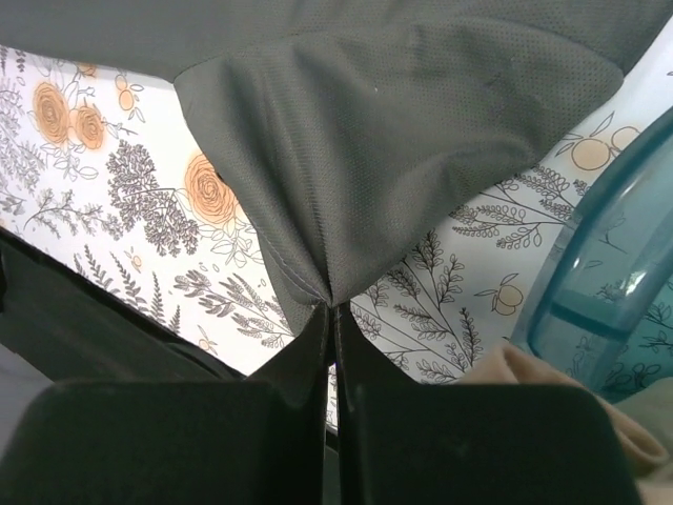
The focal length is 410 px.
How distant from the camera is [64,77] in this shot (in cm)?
26.1

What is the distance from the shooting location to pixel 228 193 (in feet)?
0.730

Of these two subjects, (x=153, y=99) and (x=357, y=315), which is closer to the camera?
(x=357, y=315)

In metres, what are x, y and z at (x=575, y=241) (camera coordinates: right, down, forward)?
(0.083, -0.005, 0.143)

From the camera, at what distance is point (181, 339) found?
0.277m

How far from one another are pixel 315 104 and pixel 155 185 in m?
0.128

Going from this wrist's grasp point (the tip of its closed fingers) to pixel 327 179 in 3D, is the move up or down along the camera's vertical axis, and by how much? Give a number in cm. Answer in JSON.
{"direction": "up", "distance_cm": 5.0}

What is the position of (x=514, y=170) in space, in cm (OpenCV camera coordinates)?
(6.5, -3.1, 15.0)

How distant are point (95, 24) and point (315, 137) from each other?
159 millimetres

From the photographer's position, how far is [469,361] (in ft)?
0.601

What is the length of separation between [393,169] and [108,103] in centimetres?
19.0

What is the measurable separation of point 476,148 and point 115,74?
0.212m

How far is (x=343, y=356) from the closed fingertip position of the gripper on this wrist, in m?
0.056

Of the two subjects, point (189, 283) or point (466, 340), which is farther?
point (189, 283)

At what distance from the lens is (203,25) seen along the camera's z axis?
0.200 m

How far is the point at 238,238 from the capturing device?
0.228 metres

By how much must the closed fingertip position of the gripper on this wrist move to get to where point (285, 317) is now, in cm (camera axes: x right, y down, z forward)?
(-2.7, 1.4, 7.7)

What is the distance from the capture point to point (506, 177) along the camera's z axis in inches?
6.05

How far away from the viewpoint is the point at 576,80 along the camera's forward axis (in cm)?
13.2

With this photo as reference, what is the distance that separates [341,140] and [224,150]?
2.29 inches

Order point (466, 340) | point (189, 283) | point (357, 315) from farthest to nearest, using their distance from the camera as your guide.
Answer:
1. point (189, 283)
2. point (357, 315)
3. point (466, 340)

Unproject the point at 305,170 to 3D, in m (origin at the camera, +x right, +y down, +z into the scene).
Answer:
(-0.013, -0.036, 0.171)

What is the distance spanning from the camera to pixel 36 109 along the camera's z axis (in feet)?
0.934

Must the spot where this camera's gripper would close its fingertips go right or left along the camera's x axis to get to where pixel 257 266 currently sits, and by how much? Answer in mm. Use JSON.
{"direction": "left", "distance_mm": 42}

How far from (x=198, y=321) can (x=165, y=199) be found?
3.10 inches

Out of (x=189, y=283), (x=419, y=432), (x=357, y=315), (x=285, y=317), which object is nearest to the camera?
(x=419, y=432)
